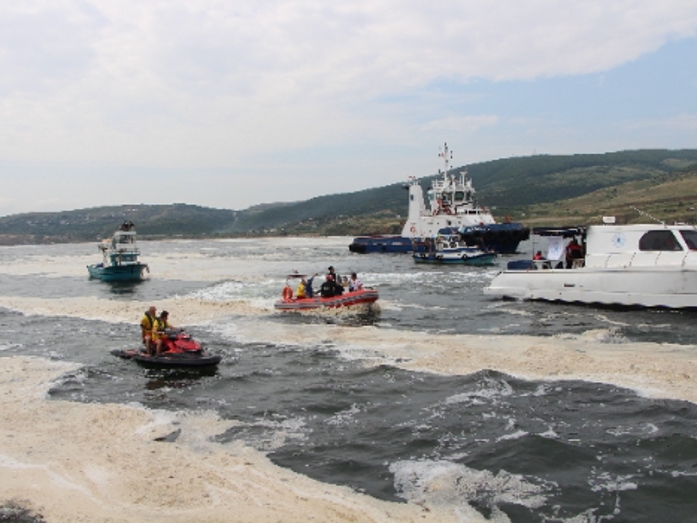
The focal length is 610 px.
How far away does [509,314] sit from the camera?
2308cm

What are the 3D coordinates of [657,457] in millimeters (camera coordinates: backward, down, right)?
(-9466, 2945, 4625)

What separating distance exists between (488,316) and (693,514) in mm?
15179

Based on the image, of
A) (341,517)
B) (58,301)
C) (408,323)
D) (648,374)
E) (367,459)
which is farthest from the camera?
(58,301)

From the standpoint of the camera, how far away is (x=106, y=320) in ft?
78.1

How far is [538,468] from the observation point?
30.0 feet

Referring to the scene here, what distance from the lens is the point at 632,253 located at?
912 inches

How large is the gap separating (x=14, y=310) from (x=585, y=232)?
25.1 m

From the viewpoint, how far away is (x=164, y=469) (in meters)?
8.78

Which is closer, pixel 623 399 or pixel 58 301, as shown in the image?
pixel 623 399

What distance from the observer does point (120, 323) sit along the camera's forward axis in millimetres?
22951

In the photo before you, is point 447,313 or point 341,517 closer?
point 341,517

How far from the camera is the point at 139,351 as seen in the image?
630 inches

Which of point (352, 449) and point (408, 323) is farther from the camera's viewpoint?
point (408, 323)

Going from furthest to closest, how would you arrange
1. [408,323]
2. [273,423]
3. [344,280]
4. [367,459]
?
[344,280] > [408,323] > [273,423] > [367,459]

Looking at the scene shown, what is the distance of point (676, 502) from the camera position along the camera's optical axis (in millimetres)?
8163

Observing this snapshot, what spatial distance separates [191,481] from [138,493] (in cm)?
73

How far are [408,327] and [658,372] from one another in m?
8.55

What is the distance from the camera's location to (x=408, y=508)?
776 cm

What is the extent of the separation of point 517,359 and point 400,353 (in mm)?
2950

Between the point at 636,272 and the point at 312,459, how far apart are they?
17196 mm

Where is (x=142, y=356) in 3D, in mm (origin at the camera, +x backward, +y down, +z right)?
(-15440, 2424, -5261)

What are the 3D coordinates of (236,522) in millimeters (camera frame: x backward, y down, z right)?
(-7233, 3094, -1329)
